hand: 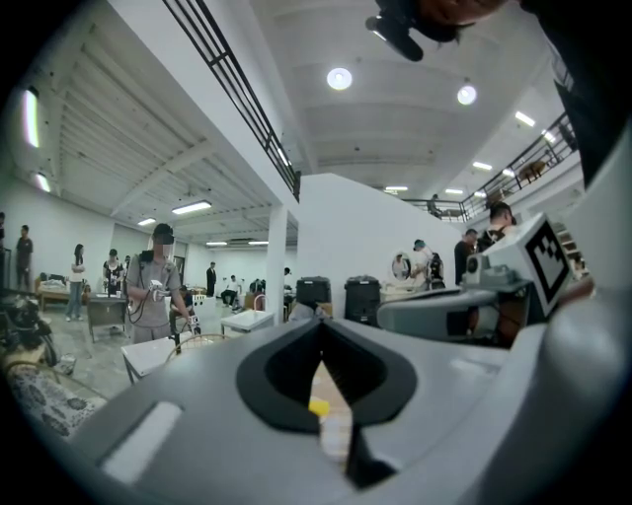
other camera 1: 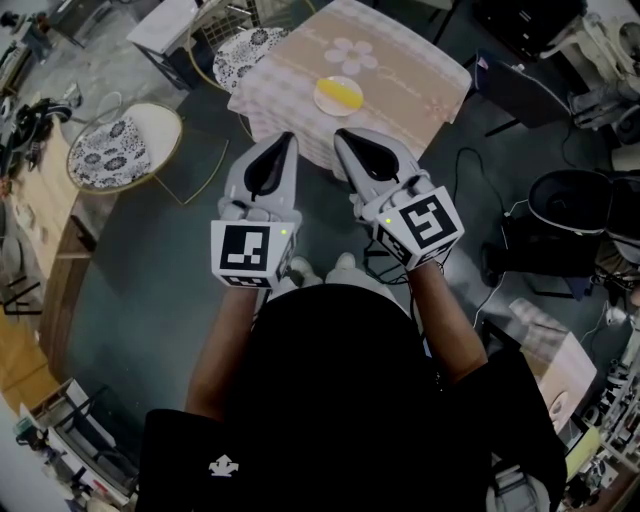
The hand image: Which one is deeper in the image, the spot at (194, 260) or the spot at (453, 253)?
I think the spot at (194, 260).
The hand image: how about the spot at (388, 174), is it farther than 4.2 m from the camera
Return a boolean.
true
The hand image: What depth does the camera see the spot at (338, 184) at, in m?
Maybe 3.62 m.
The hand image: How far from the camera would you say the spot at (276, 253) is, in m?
That's 2.46 m.
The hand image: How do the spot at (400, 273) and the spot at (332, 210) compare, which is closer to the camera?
The spot at (400, 273) is nearer the lens.
